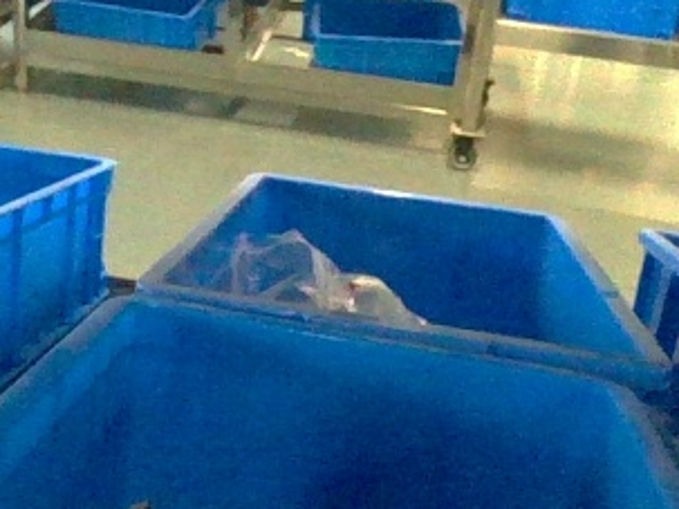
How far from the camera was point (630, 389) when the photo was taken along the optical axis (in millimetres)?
568

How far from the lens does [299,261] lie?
2.671 feet

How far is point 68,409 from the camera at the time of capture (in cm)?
46.9

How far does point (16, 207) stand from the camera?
0.775 meters

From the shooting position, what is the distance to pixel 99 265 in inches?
41.12

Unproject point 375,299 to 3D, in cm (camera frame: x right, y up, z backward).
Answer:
(3.2, -4.3, -84.8)

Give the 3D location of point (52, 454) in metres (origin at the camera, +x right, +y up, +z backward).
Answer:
(-0.149, -0.103, -0.452)

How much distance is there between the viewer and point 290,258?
81.8 cm

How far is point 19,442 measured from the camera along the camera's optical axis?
401mm

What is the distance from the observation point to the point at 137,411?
0.579 m

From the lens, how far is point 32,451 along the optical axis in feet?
1.382
